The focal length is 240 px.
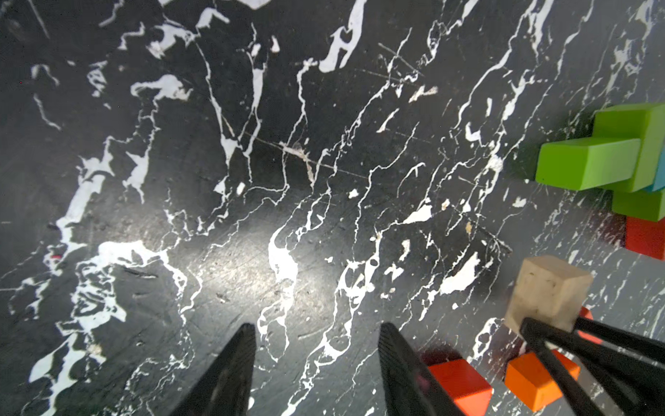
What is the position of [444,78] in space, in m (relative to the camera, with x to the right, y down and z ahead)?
(0.069, -0.075, 0.152)

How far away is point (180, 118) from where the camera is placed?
0.11m

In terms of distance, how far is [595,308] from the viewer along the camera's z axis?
303mm

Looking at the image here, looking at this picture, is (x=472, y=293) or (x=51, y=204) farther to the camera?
(x=472, y=293)

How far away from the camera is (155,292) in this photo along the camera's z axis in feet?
0.41

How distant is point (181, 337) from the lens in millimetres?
136

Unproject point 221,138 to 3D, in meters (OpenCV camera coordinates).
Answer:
(-0.055, -0.032, 0.116)

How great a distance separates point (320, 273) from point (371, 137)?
0.09 meters

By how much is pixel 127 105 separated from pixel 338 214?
0.377 ft

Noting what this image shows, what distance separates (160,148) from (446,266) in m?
0.20

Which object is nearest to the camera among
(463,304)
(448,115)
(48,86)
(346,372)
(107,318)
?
(48,86)

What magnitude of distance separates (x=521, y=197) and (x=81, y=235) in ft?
0.94

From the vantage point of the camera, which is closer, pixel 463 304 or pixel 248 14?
pixel 248 14

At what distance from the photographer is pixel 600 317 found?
0.32 metres

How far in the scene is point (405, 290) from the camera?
18.8cm

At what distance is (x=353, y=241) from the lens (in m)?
0.16

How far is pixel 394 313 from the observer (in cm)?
19.0

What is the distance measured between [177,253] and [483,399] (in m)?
0.25

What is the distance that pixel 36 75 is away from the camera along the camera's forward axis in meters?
0.09

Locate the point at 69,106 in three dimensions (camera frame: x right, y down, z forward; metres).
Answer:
(-0.108, -0.039, 0.093)

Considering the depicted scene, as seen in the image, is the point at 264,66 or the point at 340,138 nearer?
the point at 264,66

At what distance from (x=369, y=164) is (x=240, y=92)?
0.08m

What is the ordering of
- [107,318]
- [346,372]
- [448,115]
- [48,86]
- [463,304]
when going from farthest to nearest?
1. [463,304]
2. [346,372]
3. [448,115]
4. [107,318]
5. [48,86]
